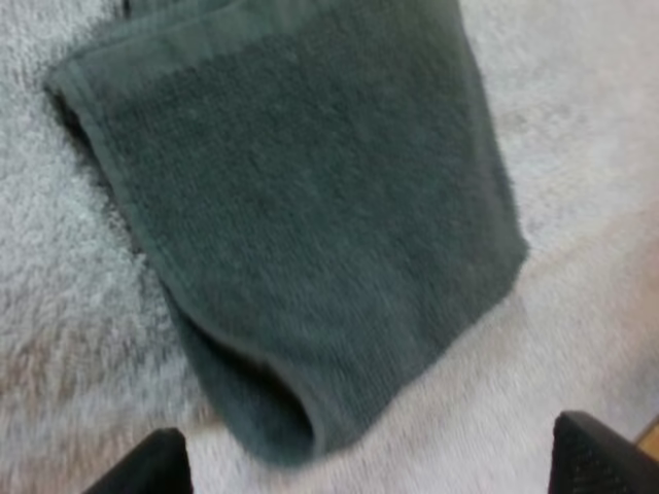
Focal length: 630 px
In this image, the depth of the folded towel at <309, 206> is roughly 20.3 cm.
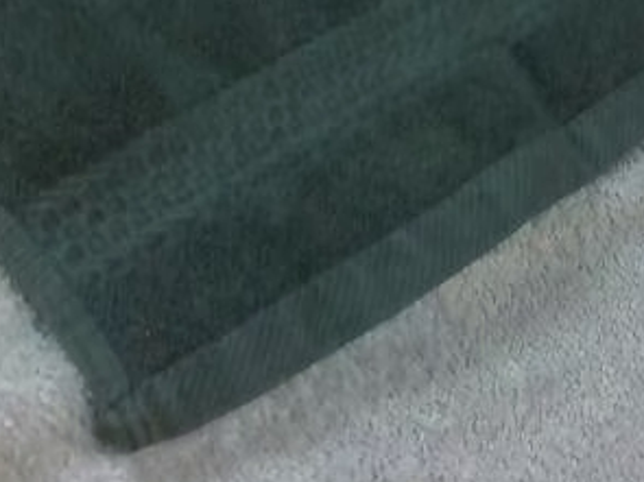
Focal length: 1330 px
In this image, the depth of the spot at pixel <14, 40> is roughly 29.7 cm.
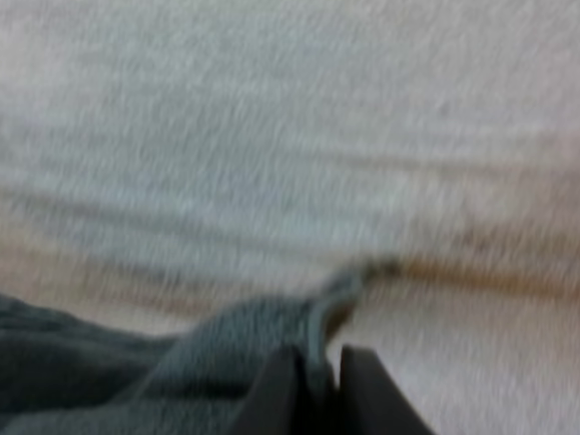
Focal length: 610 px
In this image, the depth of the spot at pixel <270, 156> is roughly 45.7 cm.
